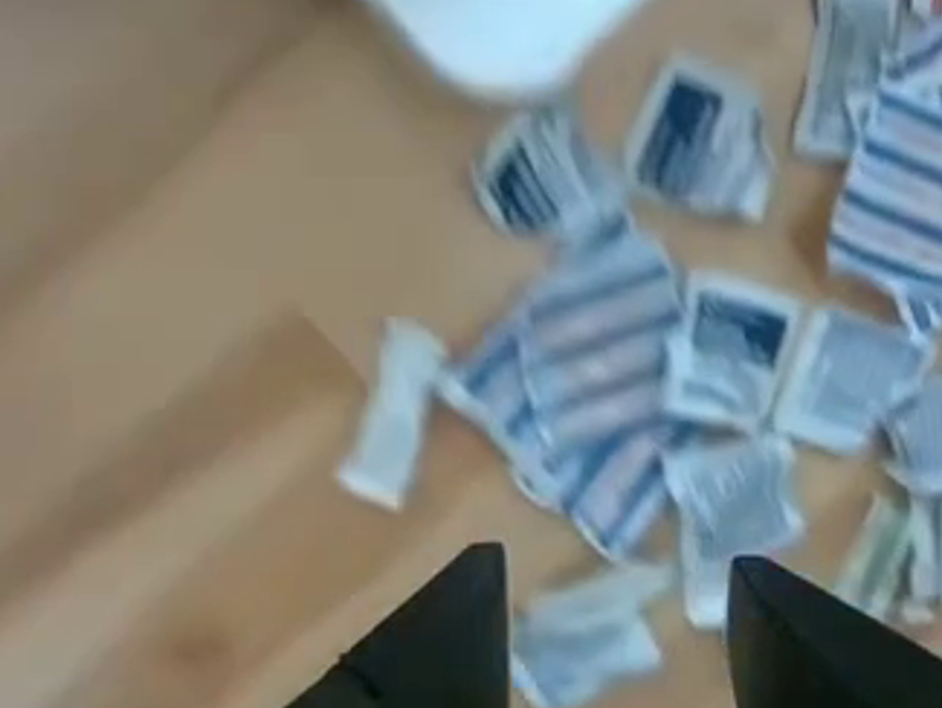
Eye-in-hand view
how far forward must the claw go to be level with the white packet near x=384, y=459 Answer: 190 millimetres
From the wrist camera view, is the white packet near x=384, y=459 on the gripper's left side? Answer: yep
